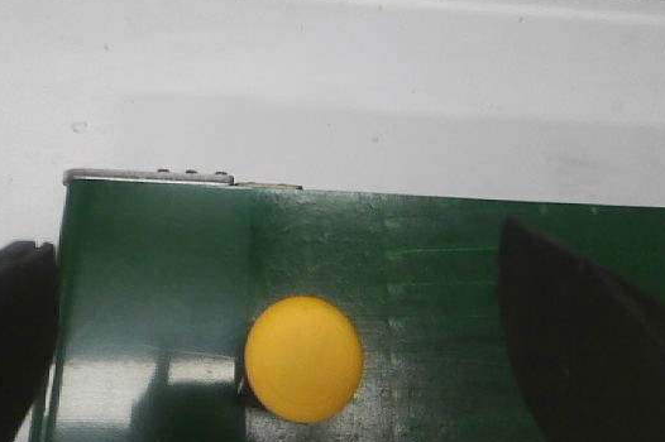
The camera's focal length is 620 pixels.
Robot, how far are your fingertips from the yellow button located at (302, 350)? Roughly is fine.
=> Approximately 9 cm.
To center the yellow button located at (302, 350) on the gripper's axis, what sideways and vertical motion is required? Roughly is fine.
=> 1 cm right, 6 cm down.
